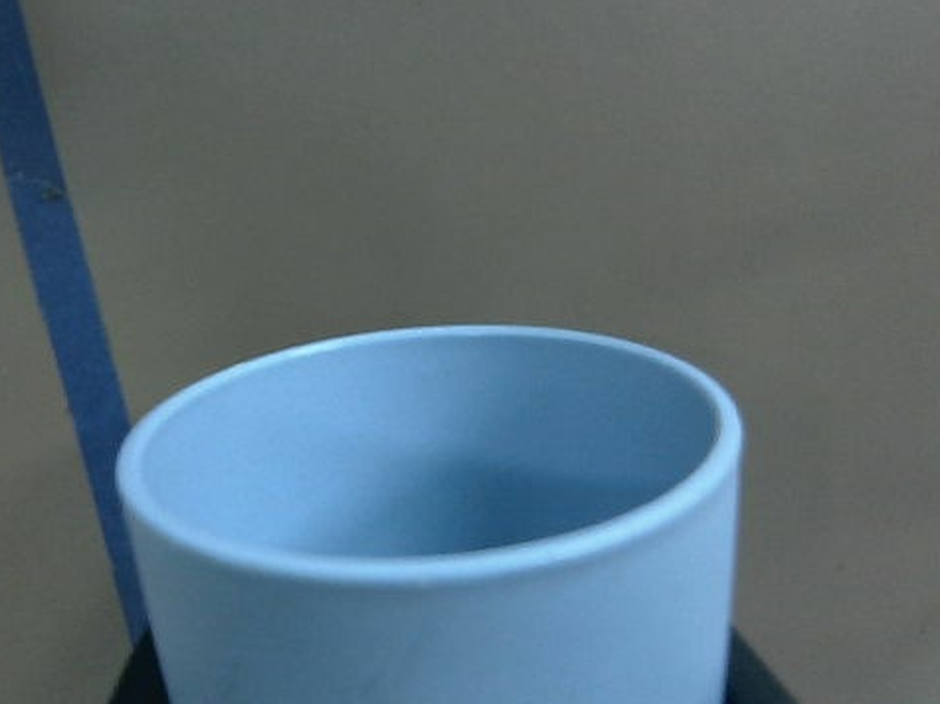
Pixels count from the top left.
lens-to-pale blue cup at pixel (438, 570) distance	9.6 centimetres.
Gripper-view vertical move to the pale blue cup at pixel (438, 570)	Up.
